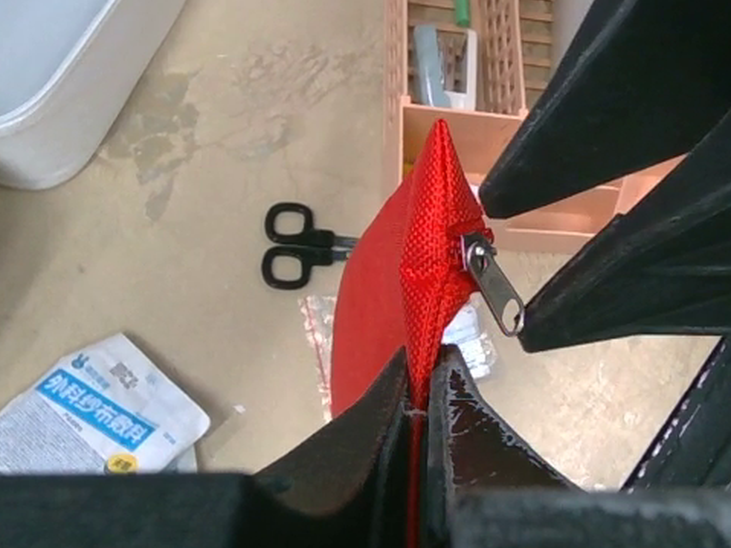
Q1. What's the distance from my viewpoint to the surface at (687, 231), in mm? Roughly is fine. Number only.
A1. 124

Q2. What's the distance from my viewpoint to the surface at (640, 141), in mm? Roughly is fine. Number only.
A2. 168

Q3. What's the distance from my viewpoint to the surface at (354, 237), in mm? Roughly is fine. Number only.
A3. 480

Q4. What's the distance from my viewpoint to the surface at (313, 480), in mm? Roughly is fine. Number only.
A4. 78

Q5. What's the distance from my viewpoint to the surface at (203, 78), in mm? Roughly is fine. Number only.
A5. 502

